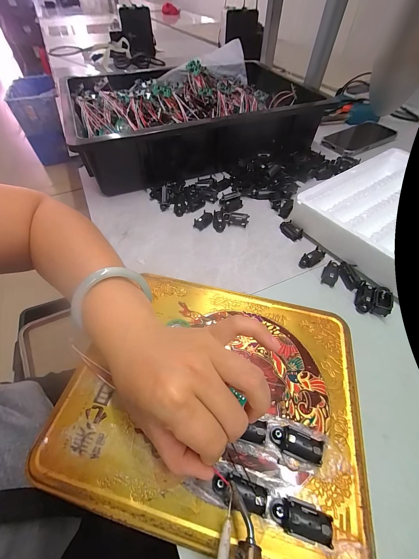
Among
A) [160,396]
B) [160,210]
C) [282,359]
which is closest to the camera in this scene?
[160,396]

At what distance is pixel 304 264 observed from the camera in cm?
29.8

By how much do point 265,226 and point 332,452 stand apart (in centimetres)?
27.1

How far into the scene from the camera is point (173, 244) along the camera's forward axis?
12.93 inches

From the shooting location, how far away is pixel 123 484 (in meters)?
0.16

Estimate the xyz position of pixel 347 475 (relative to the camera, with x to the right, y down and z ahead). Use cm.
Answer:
(9.7, 13.8, 16.7)

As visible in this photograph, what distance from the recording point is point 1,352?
0.73 m

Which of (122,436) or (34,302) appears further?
(34,302)

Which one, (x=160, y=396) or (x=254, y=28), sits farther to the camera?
(x=254, y=28)

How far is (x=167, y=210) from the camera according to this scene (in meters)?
0.37

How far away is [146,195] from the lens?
39.6 cm

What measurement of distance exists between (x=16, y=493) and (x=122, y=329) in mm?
209

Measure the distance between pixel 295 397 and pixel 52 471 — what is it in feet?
0.61

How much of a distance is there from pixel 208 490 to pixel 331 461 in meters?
0.09

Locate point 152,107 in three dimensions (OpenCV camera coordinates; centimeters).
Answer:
(-10.4, -31.7, 43.5)

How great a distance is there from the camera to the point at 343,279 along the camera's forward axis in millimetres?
285

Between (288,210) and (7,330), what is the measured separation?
91.2 cm

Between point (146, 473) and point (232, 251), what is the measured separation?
245 millimetres

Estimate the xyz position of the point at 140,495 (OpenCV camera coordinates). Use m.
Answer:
(-0.047, 0.146, 0.160)

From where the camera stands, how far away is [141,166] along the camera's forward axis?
1.321ft

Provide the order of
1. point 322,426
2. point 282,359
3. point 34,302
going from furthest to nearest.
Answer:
point 34,302
point 282,359
point 322,426

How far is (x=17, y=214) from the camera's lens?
223 millimetres

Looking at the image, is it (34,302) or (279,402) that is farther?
(34,302)
